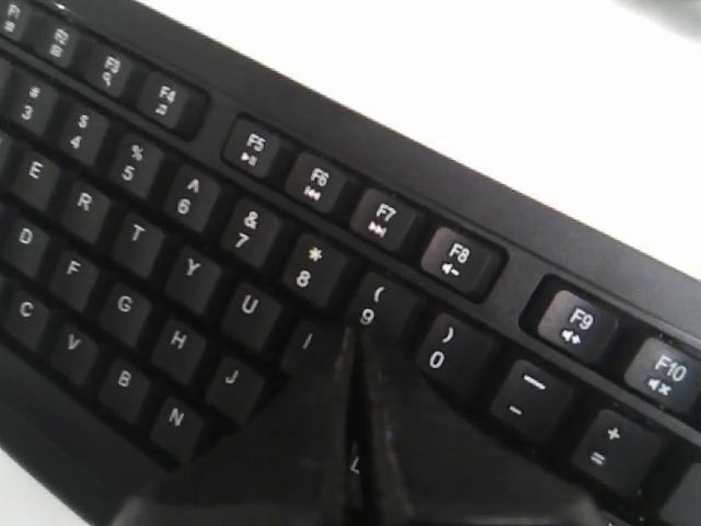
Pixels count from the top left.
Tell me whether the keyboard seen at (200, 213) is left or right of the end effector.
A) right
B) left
B) left
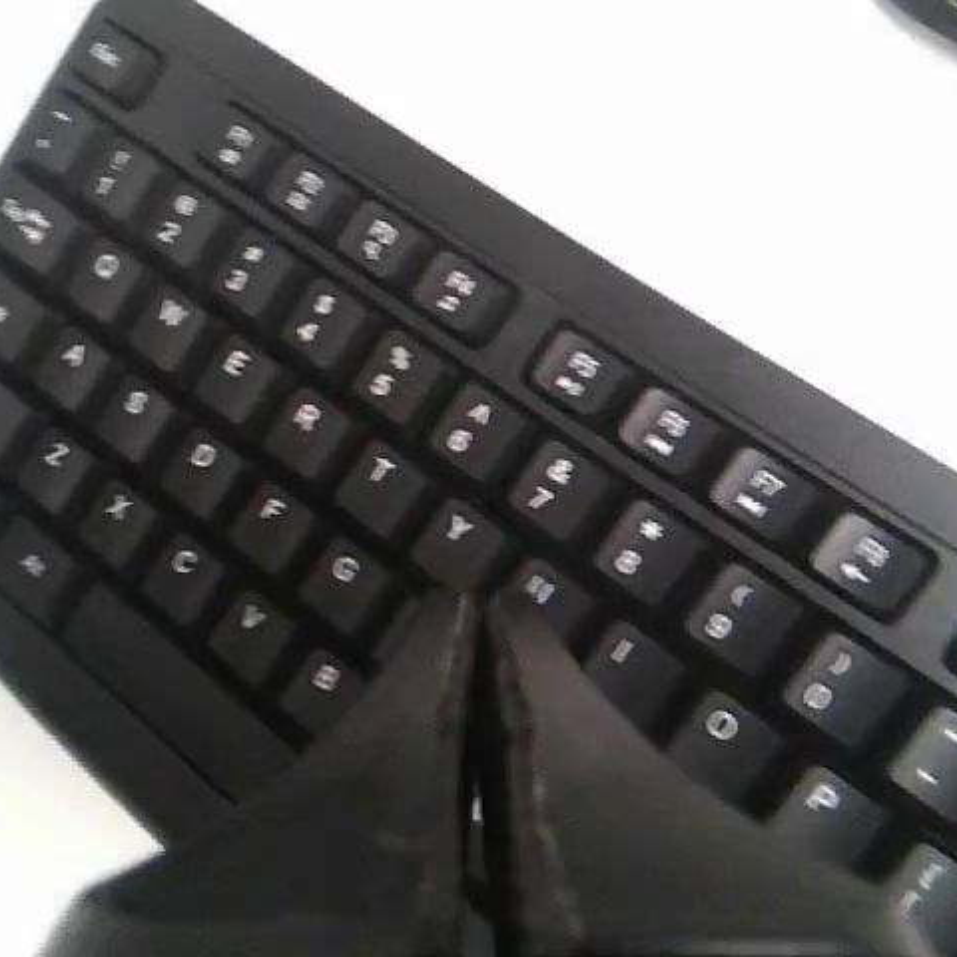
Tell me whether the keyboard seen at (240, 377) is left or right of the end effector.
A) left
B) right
A) left
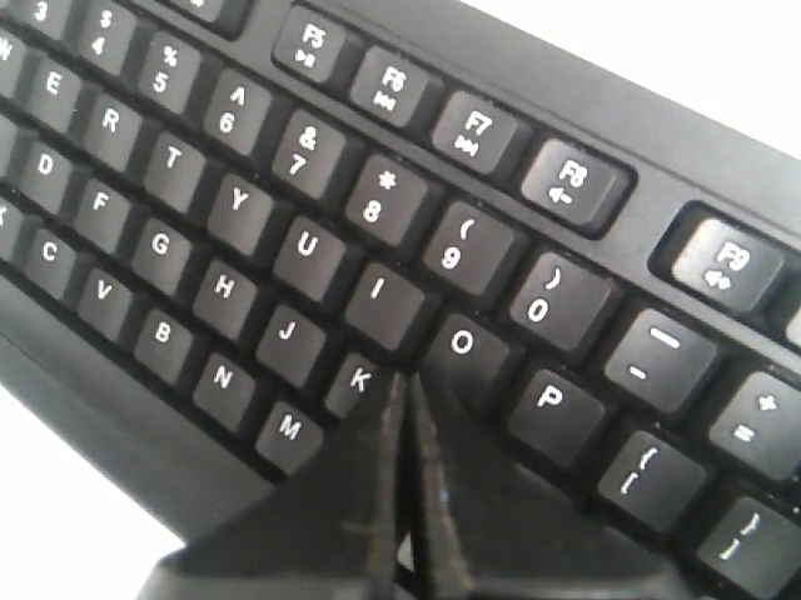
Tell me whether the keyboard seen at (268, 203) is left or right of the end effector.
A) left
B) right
A) left
